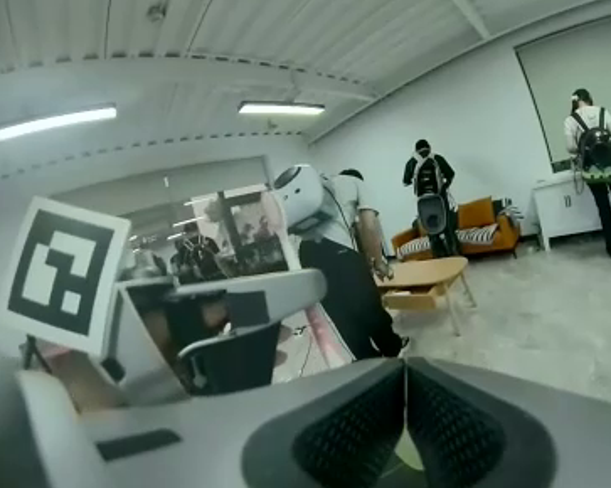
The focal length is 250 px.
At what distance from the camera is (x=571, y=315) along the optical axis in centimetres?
101.7

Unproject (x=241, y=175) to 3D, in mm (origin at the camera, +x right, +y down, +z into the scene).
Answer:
(-1189, -1207, 4752)

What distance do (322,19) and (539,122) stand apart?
2.787 metres

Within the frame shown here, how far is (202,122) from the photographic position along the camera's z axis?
143.91 inches

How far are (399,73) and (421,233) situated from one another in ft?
8.092

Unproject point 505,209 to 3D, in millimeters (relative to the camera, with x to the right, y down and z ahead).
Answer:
(2340, -418, 2375)

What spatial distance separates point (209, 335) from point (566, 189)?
308.9 cm

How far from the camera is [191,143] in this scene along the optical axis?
4179 millimetres

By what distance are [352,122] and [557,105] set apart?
3320 mm

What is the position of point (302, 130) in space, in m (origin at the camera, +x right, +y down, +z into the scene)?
(-0.161, -2.274, 5.043)

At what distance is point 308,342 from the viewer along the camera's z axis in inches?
103.13

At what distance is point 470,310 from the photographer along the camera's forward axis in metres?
1.736

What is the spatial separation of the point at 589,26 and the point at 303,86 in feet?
12.063

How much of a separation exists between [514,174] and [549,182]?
2.477 feet

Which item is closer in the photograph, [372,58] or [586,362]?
[586,362]

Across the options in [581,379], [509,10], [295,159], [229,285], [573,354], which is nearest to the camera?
[229,285]

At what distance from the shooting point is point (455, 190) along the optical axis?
3.189m

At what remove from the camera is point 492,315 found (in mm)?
1519

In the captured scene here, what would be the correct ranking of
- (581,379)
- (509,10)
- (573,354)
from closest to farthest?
(581,379)
(573,354)
(509,10)

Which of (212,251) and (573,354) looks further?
(212,251)

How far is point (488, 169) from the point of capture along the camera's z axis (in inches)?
106.86

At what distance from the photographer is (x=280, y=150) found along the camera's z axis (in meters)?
4.990

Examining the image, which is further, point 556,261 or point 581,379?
point 556,261
